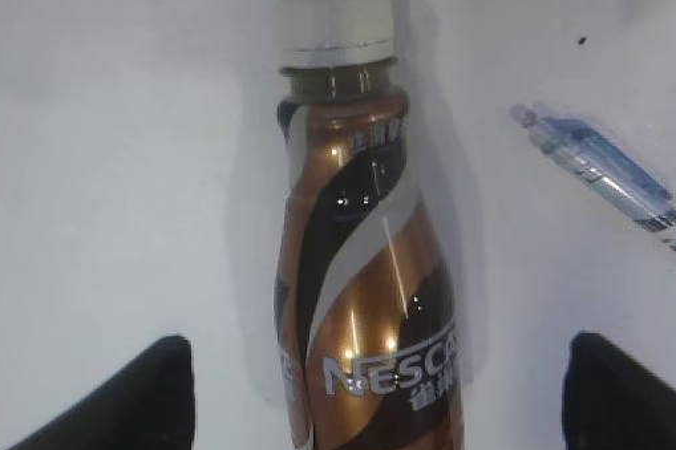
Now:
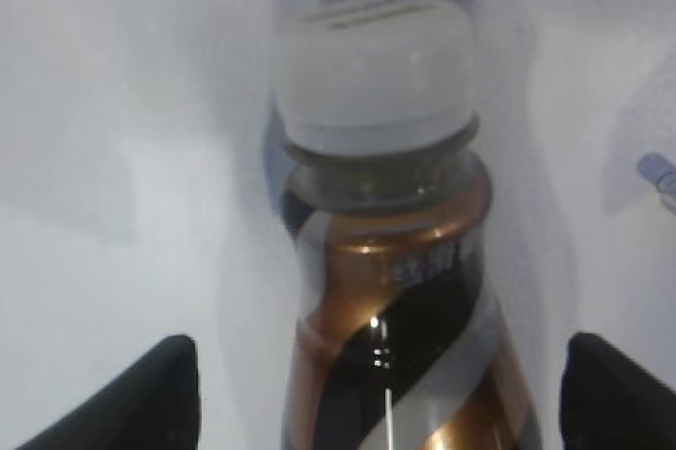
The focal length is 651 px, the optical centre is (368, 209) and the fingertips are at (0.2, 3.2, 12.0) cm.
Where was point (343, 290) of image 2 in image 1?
[317, 158]
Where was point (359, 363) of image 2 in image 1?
[328, 207]
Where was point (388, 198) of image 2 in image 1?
[343, 95]
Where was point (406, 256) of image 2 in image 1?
[355, 130]
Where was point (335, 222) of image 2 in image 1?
[311, 111]
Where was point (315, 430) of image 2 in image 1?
[299, 263]
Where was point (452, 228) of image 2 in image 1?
[382, 117]
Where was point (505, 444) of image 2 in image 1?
[421, 271]
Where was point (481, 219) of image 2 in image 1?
[401, 116]
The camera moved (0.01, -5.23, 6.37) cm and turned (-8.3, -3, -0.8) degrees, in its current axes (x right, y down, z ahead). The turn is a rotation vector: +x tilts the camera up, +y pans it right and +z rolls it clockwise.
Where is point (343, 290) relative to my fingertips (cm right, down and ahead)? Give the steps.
Same point in image 1: (317, 158)
Lens distortion: small
Corrected for the turn = (317, 158) rotated by (8.3, 3, 0.8) degrees = (352, 61)
Shift in y = 61 − 290 = -229 px
Pixels from centre = 61 − 209 = -148 px
Depth = (focal length × move down − pixels from centre × move ahead) ÷ shift = (651 × (-5.23) − (-148) × 6.37) ÷ (-229) = (-3404.73 − (-942.76)) ÷ (-229) = -2461.97 ÷ (-229) = 10.8 cm
Right of the camera = (x − centre x) × depth ÷ focal length = (343 − 368) × 10.8 ÷ 651 = -0.4 cm
Down from the camera = (y − centre y) × depth ÷ focal length = (290 − 209) × 10.8 ÷ 651 = 1.3 cm
Offset = (right, down, depth) − fingertips = (-0.4, 1.3, 10.8) − (0.2, 3.2, 12.0) = (-0.6, -1.9, -1.2) cm
Between the fingers? no
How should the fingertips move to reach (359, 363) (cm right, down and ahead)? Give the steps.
Same point in image 1: (328, 207)
Lens distortion: small
Corrected for the turn = (328, 207) rotated by (8.3, 3, 0.8) degrees = (363, 112)
Shift in y = 112 − 363 = -251 px
Pixels from centre = 112 − 209 = -97 px
Depth = (focal length × move down − pixels from centre × move ahead) ÷ shift = (651 × (-5.23) − (-97) × 6.37) ÷ (-251) = (-3404.73 − (-617.89)) ÷ (-251) = -2786.84 ÷ (-251) = 11.1 cm
Right of the camera = (x − centre x) × depth ÷ focal length = (359 − 368) × 11.1 ÷ 651 = -0.2 cm
Down from the camera = (y − centre y) × depth ÷ focal length = (363 − 209) × 11.1 ÷ 651 = 2.6 cm
Offset = (right, down, depth) − fingertips = (-0.2, 2.6, 11.1) − (0.2, 3.2, 12.0) = (-0.4, -0.6, -0.9) cm
Between the fingers? yes
